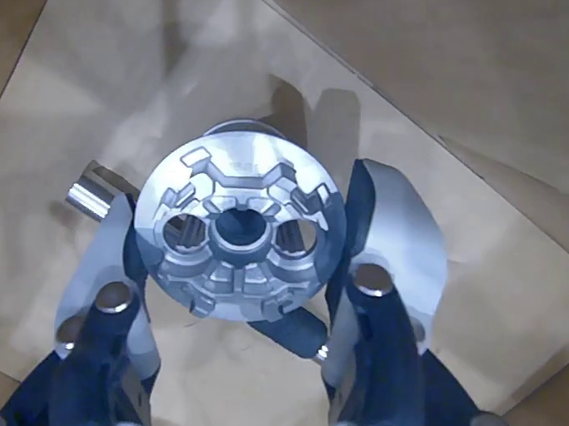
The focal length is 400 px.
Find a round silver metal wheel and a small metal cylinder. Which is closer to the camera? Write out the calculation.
Round silver metal wheel: at (233, 198), depth ≈ 10.3 cm
Small metal cylinder: at (91, 191), depth ≈ 15.3 cm
Depths: 10.3 < 15.3
Closer: round silver metal wheel
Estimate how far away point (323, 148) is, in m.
0.159
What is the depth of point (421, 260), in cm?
9.3
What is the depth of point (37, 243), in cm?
18.0
